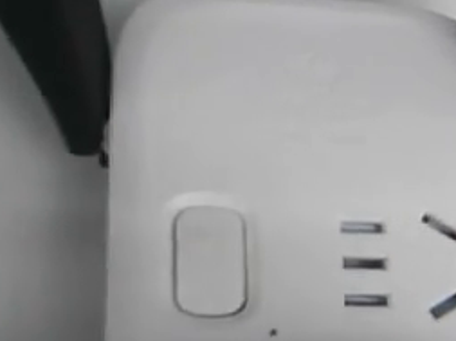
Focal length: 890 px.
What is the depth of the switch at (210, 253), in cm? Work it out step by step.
True size ~ 1.8 cm
Endpoints: (210, 206), (210, 316)
Size in pixels = 316 - 206 = 110 px
Depth = focal length * true size / size in pixels = 890 * 1.8 / 110 = 14.6 cm
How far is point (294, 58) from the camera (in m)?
0.156
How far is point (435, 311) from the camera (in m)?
0.150
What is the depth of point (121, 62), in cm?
15.0
